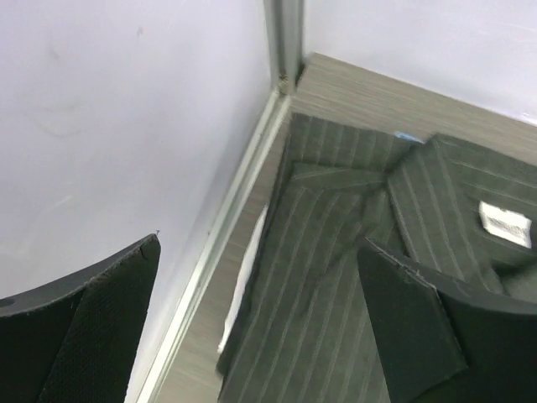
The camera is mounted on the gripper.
> Work out how far the pinstriped shirt located at (336, 252) is from the camera's viewpoint. Answer in inches. Just the number.
10.0
> Does the end effector need a leftward or rightward shift to align with the pinstriped shirt located at (336, 252)?
right
